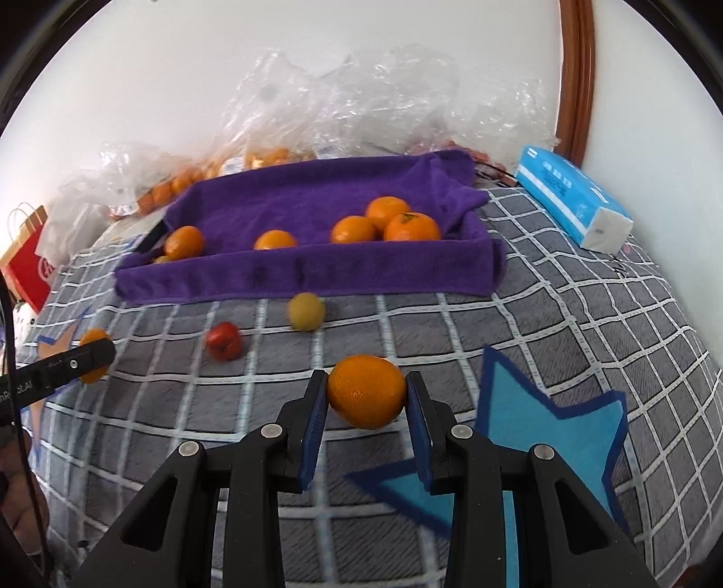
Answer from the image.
(1) Give me the depth of the purple towel tray located at (307, 274). Give it in inches. No need to be exact.
Solution: 7
(2) Could you estimate how far the spot at pixel (287, 362) is from the camera (inches)? No need to be exact.
Solution: 6
(3) Camera-to-spot at pixel (340, 429) range (inches)? No need to be exact.
Solution: 5
(4) What's the distance from my viewpoint to the spot at pixel (555, 324) (inches)? No need to be exact.
Solution: 6
(5) how far away is the spot at pixel (303, 205) from the camera in this shot
Give it in inches. No need to be exact.
Solution: 11
(6) Say whether the spot at pixel (164, 400) sits closer to the lens than the spot at pixel (557, 118) does.
Solution: yes
(7) The spot at pixel (410, 238) is how far from the camera (inches)? No need to be exact.
Solution: 7
